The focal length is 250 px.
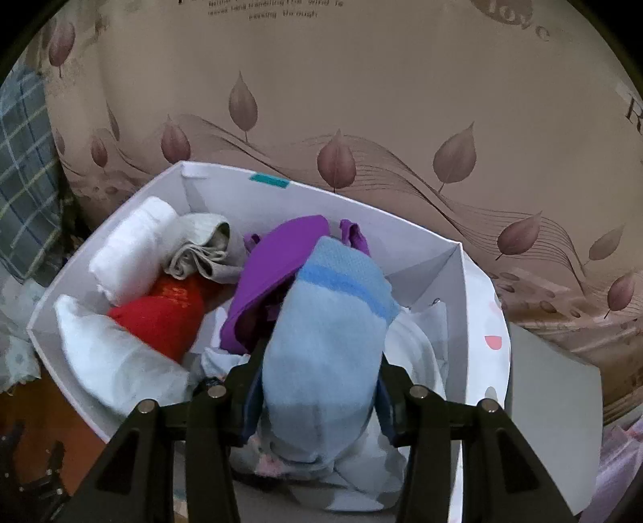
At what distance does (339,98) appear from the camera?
0.237 meters

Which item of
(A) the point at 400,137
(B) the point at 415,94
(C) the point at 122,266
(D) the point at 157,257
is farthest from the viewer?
(A) the point at 400,137

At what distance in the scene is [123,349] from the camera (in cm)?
10.2

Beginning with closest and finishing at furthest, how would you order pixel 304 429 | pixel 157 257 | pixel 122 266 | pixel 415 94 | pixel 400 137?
1. pixel 304 429
2. pixel 122 266
3. pixel 157 257
4. pixel 415 94
5. pixel 400 137

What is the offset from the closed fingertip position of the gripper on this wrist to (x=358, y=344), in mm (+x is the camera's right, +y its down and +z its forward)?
(14, -11, -39)

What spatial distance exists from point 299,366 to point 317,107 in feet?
0.975

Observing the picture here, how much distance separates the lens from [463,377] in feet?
0.399

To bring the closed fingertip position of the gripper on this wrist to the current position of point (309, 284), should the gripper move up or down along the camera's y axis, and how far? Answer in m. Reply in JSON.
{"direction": "up", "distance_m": 0.034}

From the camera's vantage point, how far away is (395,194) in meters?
0.333

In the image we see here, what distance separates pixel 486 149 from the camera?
0.700 feet

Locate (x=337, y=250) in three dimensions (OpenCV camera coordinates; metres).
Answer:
(0.008, -0.011, 0.103)

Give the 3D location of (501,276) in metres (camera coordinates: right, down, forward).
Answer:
(0.334, -0.003, 0.358)

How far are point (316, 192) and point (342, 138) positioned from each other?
0.452 ft

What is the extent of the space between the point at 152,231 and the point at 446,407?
0.208 m

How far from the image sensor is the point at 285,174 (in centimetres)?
36.9

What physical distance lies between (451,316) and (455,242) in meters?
0.067

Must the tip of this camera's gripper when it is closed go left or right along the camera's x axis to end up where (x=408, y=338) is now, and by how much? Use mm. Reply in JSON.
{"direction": "right", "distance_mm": 65}

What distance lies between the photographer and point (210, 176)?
221 millimetres

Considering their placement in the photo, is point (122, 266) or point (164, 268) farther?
point (164, 268)

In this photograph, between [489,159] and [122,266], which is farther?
[489,159]

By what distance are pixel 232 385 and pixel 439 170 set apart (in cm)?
32.0

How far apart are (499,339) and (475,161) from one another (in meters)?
0.238

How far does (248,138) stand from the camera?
12.87 inches

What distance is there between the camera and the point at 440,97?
0.625 feet

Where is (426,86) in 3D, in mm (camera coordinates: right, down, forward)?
(117, -205, 186)

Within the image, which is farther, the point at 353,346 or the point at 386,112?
the point at 386,112

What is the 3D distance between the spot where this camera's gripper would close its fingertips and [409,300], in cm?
17.2
